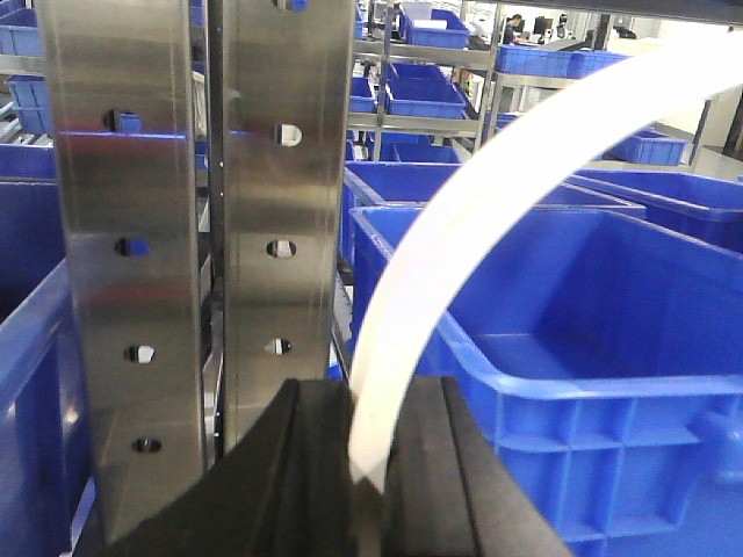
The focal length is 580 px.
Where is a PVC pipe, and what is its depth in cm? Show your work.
Location: (488, 197)
Edge pixels: (354, 403), (673, 44)
Span in the image = sqrt((673 - 354)**2 + (403 - 44)**2) = 480 px
Real span ~ 7.6 cm
Depth = focal length * real span / span in the image = 580 * 7.6 / 480 = 9.2 cm
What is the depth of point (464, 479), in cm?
8.1
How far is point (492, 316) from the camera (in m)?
0.679
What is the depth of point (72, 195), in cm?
21.2
